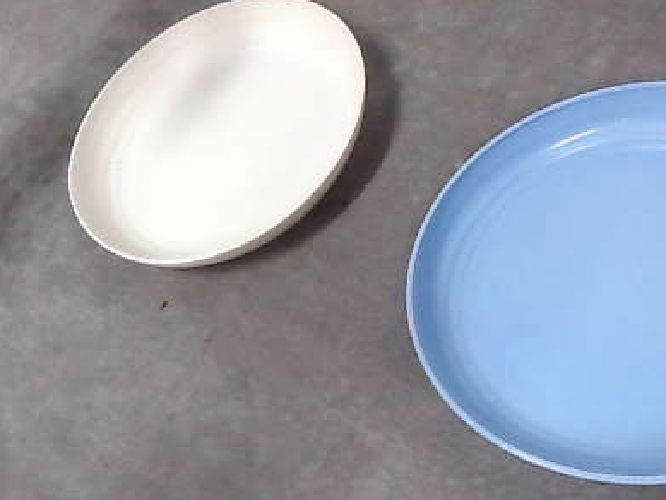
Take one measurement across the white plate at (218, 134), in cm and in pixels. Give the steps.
Actual span ≈ 19.9 cm
Opposite edges: (105, 247), (336, 15)
Apparent span = √((336 - 105)² + (247 - 15)²) = 327 px
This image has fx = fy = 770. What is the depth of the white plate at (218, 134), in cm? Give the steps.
Depth = focal length × actual span / apparent span = 770 × 19.9 / 327 = 46.9 cm
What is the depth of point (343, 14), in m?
0.51
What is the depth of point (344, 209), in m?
0.44
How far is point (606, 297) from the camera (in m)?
0.36
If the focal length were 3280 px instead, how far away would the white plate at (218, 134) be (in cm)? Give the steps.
Depth = focal length × actual span / apparent span = 3280 × 19.9 / 327 = 199.6 cm
